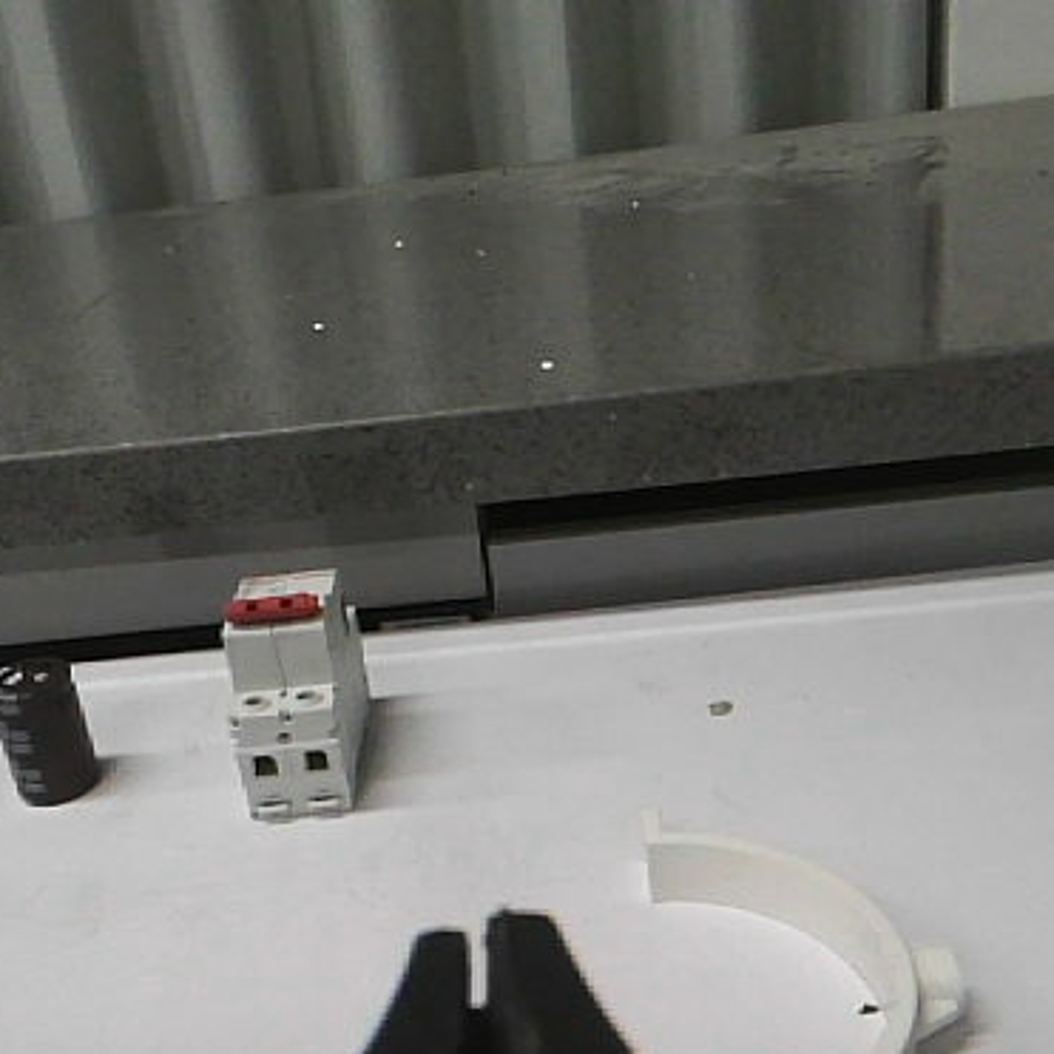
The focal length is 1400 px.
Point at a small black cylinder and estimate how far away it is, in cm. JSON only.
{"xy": [35, 708], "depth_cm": 49.0}
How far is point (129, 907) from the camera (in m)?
0.447
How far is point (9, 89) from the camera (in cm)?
103.6
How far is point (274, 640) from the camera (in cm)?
46.5
